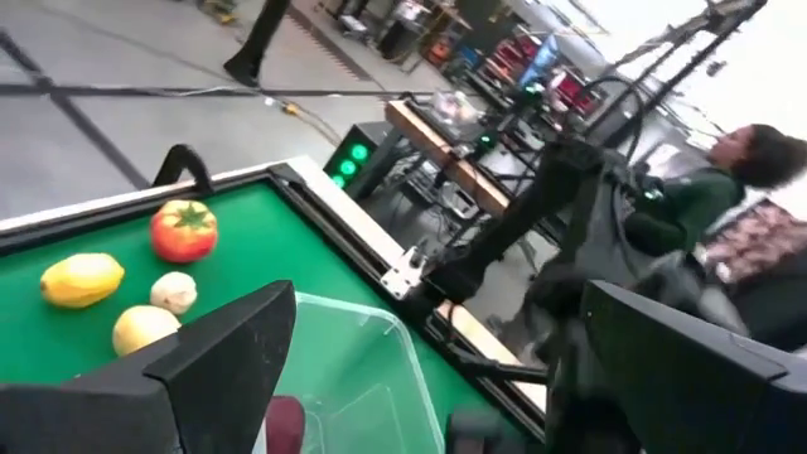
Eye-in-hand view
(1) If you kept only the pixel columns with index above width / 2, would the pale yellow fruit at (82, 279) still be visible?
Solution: no
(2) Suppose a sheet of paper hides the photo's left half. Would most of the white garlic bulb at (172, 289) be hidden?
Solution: yes
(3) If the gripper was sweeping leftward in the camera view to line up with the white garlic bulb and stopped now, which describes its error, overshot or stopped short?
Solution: stopped short
